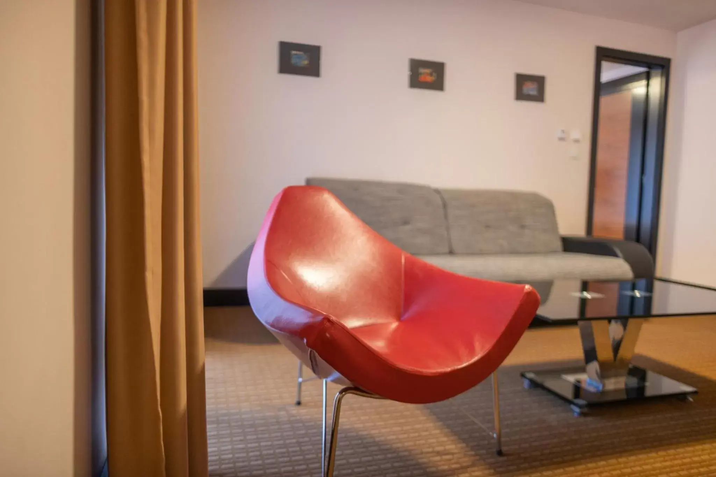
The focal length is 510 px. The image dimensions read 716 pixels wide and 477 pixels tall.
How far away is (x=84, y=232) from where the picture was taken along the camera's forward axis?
1.12 m

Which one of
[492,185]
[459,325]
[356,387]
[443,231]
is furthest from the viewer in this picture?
[492,185]

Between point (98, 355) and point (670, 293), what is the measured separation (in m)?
2.29

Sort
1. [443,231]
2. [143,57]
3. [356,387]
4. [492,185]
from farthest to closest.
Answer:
[492,185], [443,231], [356,387], [143,57]

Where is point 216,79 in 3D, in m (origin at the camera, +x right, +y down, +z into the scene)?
(-0.96, -1.08, 3.46)

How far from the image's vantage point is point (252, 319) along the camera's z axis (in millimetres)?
3383

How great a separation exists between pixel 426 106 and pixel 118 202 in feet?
10.5

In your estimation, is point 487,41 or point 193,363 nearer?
point 193,363

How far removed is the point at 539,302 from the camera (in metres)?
1.46

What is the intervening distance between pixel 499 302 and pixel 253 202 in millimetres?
2445

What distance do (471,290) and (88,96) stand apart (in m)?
1.18

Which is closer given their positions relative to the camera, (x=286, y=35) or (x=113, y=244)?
(x=113, y=244)

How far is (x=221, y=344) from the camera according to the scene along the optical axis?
2.82 meters

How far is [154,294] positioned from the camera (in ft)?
3.76

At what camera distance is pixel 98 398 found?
50.6 inches

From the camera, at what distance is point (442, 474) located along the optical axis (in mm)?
1539

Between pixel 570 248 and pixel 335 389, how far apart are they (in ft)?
8.07

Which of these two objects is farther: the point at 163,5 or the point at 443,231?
the point at 443,231

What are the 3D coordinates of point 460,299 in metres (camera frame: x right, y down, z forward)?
(0.33, 0.20, 1.63)

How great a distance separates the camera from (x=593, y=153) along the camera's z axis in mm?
4457

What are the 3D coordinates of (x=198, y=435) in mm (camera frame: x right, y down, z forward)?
(-409, 504, 1302)

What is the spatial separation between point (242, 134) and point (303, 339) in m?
2.63

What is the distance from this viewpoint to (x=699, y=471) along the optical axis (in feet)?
5.19
